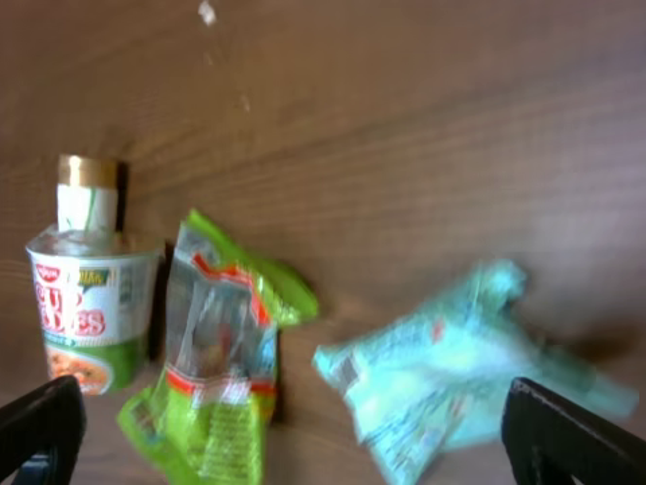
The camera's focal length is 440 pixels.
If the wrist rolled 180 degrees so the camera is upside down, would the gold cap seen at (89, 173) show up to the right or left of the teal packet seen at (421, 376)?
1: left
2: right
2

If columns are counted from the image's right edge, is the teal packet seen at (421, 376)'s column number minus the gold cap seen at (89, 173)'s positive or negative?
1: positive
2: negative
2

